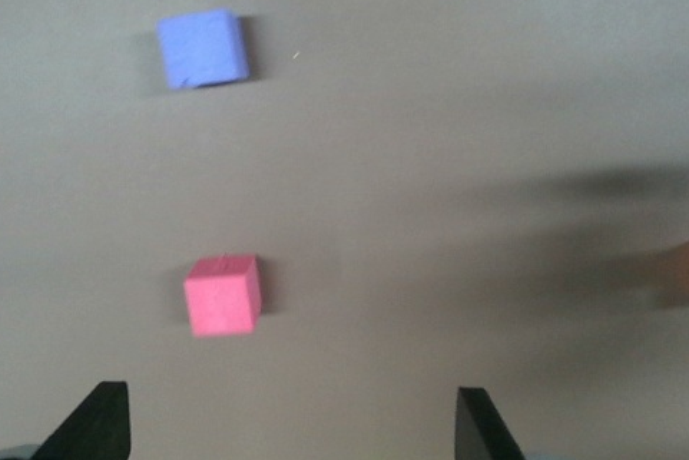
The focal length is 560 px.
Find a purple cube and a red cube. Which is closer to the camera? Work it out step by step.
Purple cube: pixel (202, 49), depth ≈ 47.6 cm
Red cube: pixel (221, 294), depth ≈ 53.2 cm
Depths: 47.6 < 53.2
Closer: purple cube
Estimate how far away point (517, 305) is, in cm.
59.3
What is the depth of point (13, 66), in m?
0.539
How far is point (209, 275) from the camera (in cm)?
53.7
